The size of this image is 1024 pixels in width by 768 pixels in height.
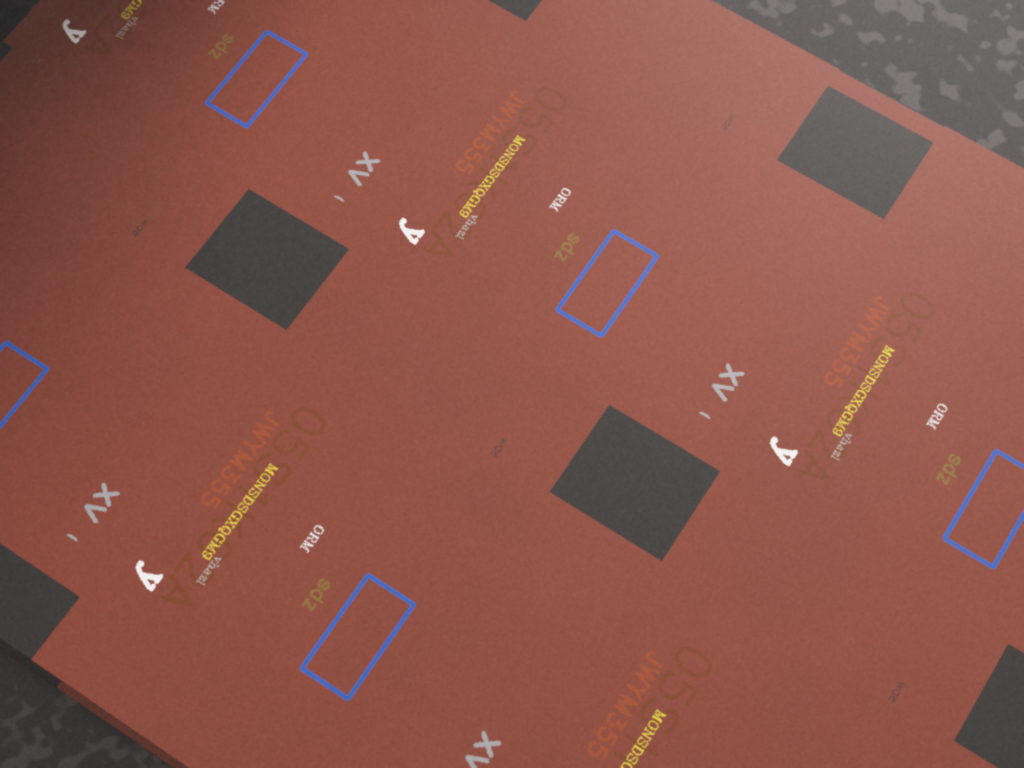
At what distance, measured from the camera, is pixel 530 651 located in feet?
0.97

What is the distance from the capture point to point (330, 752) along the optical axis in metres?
0.29

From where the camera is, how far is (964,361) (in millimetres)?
316

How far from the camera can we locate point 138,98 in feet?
1.10

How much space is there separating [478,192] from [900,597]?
102 mm

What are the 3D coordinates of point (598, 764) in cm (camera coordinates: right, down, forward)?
(1.4, 6.0, 28.8)

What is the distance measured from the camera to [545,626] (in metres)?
0.30

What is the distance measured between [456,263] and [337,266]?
0.069ft

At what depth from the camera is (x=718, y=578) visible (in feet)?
0.99

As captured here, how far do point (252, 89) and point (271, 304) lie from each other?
44 mm

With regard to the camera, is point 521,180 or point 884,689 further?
point 521,180

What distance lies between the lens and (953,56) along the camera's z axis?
36.3cm

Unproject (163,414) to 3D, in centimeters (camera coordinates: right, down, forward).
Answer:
(-5.9, 0.5, 31.1)

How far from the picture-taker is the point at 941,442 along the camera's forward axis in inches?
12.21

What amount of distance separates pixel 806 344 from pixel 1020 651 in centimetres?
6.3

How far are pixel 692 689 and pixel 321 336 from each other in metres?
0.09

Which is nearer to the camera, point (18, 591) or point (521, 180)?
point (18, 591)

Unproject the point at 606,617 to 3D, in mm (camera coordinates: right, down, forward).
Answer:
(15, 38, 298)

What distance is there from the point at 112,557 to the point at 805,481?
0.379 ft

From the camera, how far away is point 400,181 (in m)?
0.33
